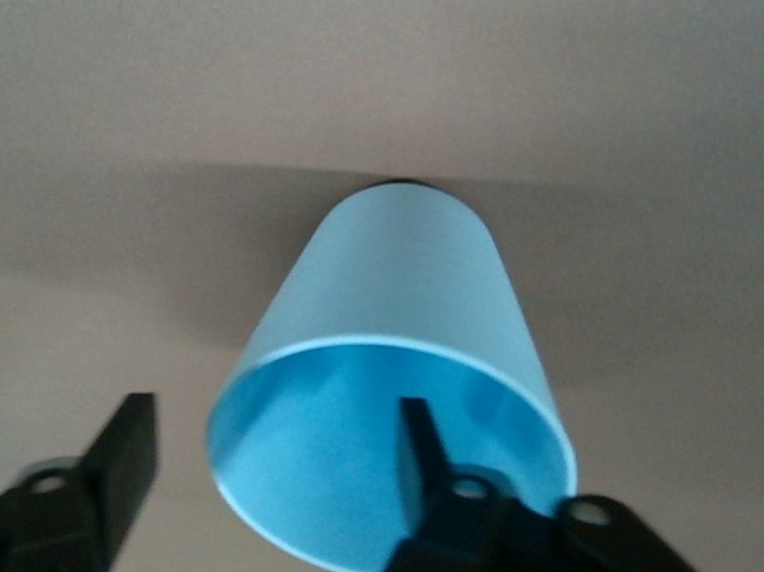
Move the end effector until it points at the light-blue cup @ 394,307 — how far in each direction, sideways and vertical? In mm, please. Count right and up as positive.
(26, 47)
